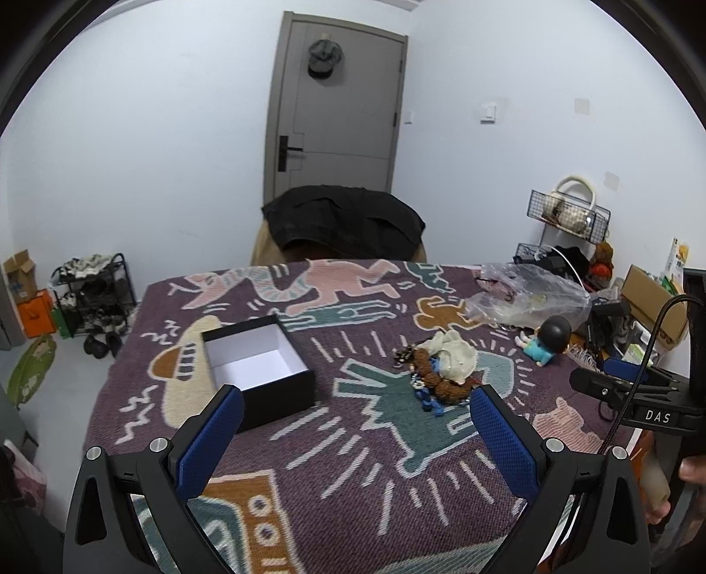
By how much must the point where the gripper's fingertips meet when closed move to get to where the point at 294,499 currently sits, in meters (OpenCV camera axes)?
(-0.054, 0.137, 0.065)

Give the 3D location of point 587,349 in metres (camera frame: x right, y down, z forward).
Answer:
(0.458, 0.084, 0.387)

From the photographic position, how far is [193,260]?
1559 millimetres

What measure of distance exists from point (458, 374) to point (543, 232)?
0.84m

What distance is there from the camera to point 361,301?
51.3 centimetres

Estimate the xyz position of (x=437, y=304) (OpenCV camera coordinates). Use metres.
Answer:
(0.165, -0.005, 0.533)

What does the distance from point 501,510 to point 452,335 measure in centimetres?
24.1

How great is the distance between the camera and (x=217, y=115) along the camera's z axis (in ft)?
3.81

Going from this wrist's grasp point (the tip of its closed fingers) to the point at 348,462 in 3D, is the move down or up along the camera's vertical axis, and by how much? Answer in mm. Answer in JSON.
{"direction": "down", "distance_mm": 118}

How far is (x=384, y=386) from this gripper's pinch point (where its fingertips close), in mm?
218

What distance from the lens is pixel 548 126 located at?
0.65 metres

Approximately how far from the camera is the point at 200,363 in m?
0.33

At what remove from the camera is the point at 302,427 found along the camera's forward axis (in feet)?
0.88

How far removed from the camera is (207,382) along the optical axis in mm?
300

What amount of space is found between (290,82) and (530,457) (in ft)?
6.11

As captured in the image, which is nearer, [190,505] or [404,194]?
[190,505]

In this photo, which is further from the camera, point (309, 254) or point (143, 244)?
point (143, 244)

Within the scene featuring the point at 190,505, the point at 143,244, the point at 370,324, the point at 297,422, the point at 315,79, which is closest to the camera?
the point at 190,505

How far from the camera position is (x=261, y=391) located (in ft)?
0.79

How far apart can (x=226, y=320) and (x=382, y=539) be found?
0.39 meters

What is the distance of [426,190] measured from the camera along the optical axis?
145.7cm

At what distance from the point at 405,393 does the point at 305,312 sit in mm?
225

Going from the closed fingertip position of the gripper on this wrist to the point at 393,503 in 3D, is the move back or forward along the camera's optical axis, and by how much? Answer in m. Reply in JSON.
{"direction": "forward", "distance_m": 0.070}

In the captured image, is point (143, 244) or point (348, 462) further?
point (143, 244)

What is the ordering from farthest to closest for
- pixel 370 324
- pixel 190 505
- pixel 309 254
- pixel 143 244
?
pixel 143 244 → pixel 309 254 → pixel 370 324 → pixel 190 505

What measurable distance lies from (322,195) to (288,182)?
3.213ft

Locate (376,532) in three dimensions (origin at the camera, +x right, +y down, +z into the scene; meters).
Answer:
(0.018, 0.193, 0.173)
